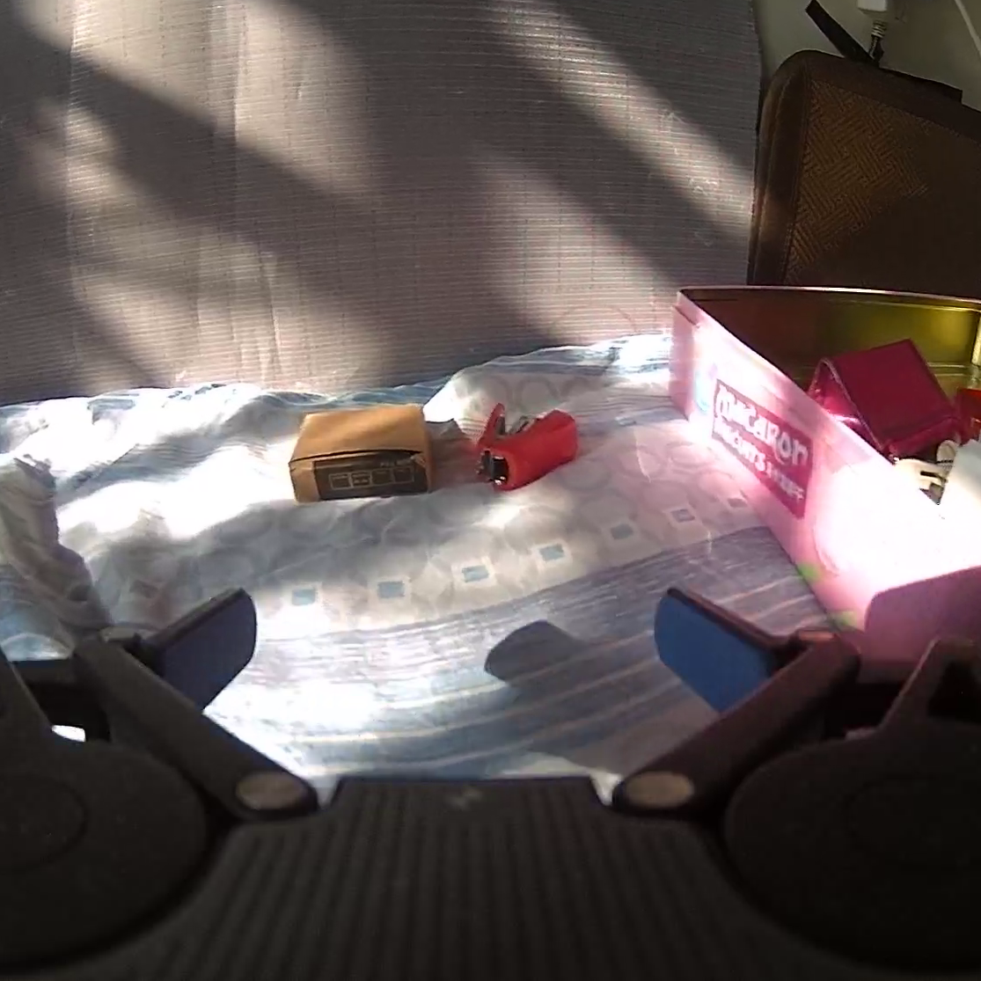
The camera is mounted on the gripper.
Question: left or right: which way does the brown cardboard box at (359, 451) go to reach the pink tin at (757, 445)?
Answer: right

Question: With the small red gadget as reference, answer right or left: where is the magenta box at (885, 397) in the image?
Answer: right

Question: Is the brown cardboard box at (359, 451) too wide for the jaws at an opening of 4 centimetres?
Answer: yes

